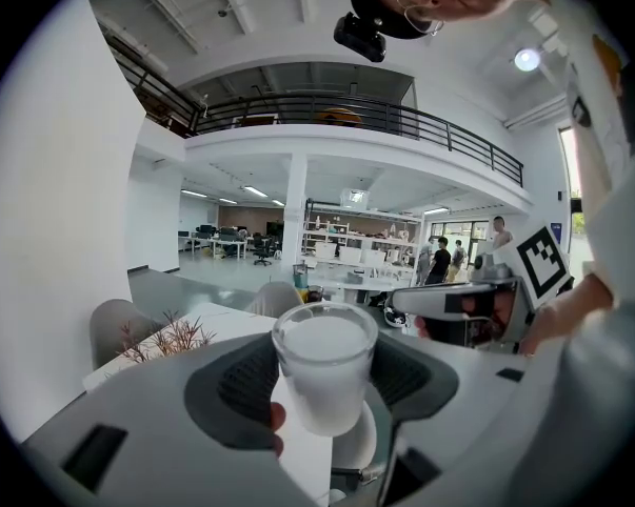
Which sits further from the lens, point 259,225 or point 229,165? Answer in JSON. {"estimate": "point 259,225"}
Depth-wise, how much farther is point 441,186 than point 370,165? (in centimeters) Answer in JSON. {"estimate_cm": 44}
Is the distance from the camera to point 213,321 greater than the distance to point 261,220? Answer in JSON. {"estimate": false}
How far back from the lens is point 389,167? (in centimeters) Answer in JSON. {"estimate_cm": 228}
